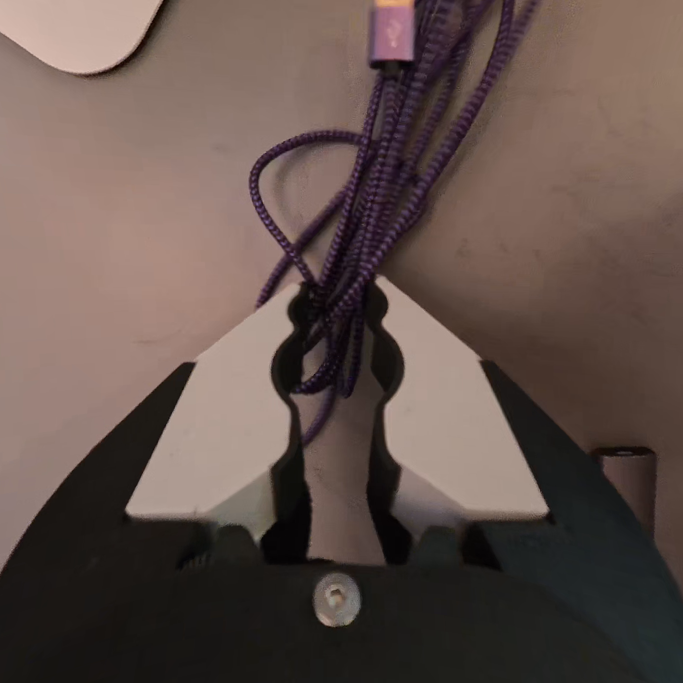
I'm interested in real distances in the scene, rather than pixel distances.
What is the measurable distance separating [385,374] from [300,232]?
0.08 metres

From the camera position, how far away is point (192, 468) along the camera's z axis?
7.0 centimetres

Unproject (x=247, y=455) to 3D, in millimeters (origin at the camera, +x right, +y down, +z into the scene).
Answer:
(-17, 20, 72)

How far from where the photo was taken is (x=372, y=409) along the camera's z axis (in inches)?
6.84

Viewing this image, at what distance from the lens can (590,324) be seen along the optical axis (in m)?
0.16

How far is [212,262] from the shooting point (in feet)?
0.54

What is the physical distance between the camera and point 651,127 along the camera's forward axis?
0.479 ft

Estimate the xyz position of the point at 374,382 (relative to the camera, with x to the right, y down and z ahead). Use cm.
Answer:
(1.4, 1.7, 17.1)

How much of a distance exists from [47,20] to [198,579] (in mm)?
205

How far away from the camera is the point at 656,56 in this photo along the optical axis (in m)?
0.14

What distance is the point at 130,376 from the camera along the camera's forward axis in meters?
0.18

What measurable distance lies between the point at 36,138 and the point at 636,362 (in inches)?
10.38

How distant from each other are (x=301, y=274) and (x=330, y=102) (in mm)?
69

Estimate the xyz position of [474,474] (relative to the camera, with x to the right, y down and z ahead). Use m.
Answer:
(0.023, 0.023, 0.070)

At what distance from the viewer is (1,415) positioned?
0.18 meters

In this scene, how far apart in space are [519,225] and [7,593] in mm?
173

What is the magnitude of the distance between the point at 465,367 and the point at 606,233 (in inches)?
4.29

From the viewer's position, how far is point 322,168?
156 millimetres
